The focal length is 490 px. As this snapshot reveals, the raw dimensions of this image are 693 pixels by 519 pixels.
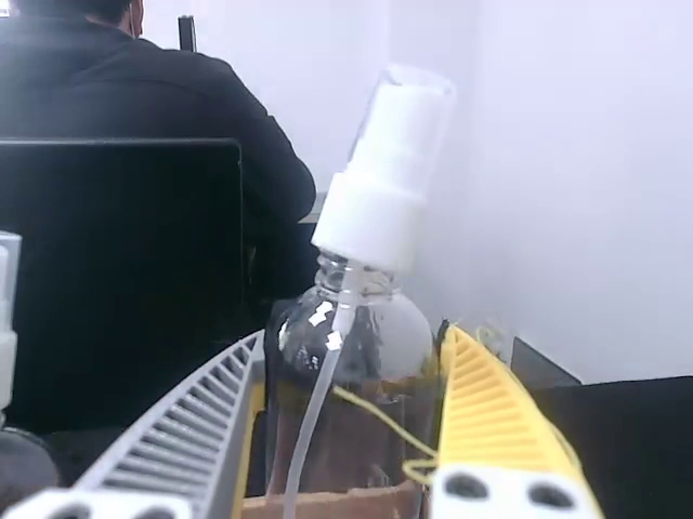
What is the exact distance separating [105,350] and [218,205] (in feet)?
0.587

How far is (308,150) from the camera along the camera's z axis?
1.595 meters

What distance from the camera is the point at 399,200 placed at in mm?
118

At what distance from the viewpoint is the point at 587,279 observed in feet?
3.417

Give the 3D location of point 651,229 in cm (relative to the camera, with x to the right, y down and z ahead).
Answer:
(55.6, -4.1, 86.2)

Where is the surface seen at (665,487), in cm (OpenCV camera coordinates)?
(18.3, 12.9, 26.9)

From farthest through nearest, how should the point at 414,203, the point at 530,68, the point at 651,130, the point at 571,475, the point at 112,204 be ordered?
the point at 530,68 → the point at 651,130 → the point at 112,204 → the point at 414,203 → the point at 571,475

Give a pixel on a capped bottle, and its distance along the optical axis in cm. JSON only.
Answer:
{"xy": [363, 325], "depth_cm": 11.8}

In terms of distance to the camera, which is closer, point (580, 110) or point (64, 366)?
point (64, 366)

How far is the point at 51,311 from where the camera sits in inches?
17.78

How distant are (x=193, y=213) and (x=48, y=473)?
35.2 cm

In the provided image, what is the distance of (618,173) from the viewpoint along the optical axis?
920 millimetres

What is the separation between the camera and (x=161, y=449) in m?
0.090

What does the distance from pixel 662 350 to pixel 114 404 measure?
2.903 feet

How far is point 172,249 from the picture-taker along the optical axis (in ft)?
1.542

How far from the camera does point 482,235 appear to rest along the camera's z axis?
1.429 metres

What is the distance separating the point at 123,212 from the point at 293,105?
1206mm

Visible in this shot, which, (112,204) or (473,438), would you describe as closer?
(473,438)
